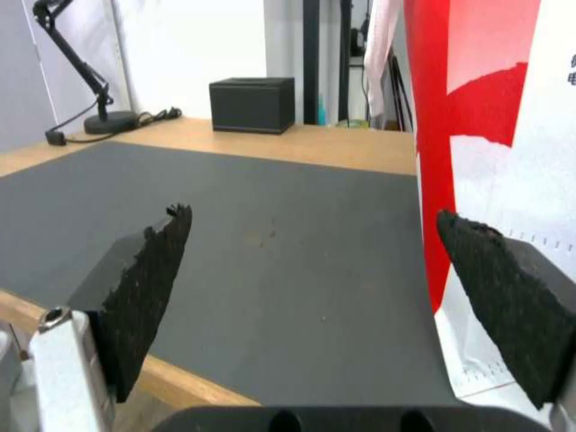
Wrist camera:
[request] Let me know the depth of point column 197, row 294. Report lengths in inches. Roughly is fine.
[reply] Relative to the camera, point column 197, row 294 sits at a depth of 12 inches.
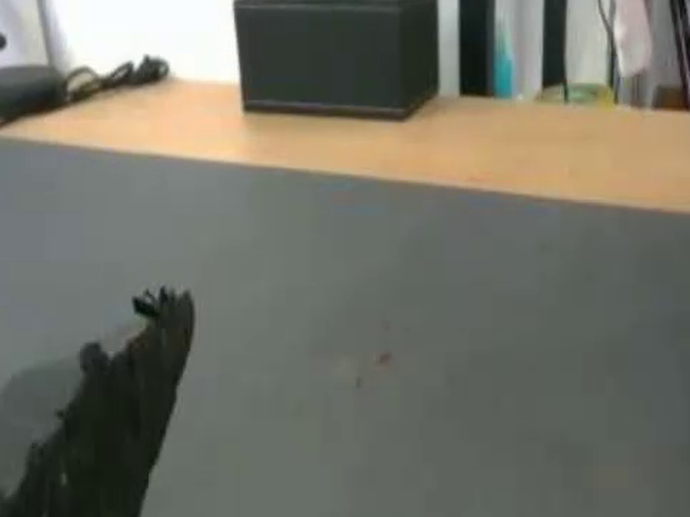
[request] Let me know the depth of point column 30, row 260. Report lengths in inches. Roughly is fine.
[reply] Relative to the camera, point column 30, row 260 sits at a depth of 21 inches.
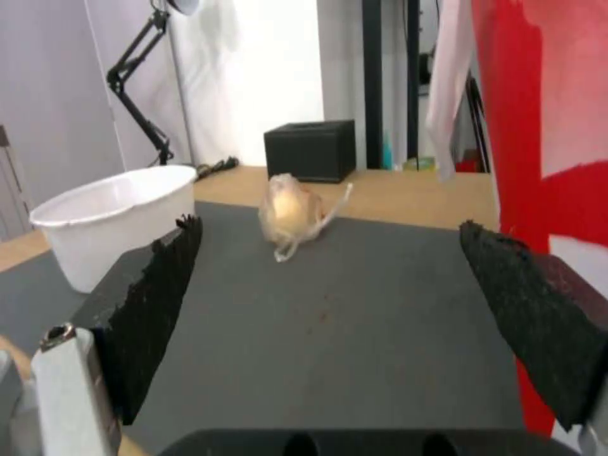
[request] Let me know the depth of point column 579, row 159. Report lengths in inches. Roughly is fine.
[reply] Relative to the camera, point column 579, row 159 sits at a depth of 5 inches.
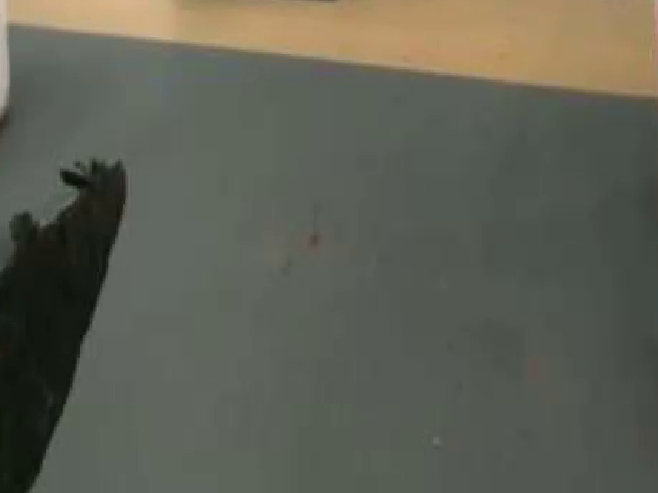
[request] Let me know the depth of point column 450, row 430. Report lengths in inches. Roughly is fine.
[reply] Relative to the camera, point column 450, row 430 sits at a depth of 11 inches.
